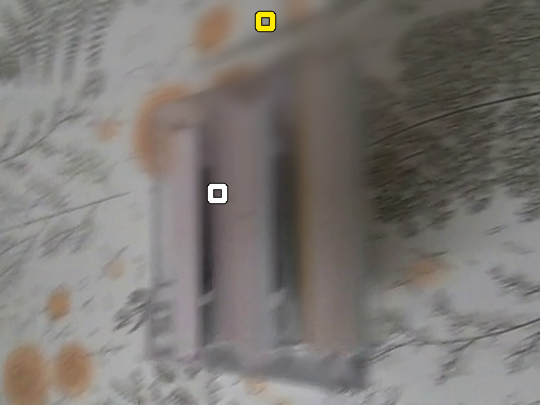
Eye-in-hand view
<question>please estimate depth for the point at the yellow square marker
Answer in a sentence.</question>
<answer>The depth is 10.3 inches.</answer>
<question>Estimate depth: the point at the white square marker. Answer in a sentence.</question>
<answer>The depth is 7.2 inches.</answer>
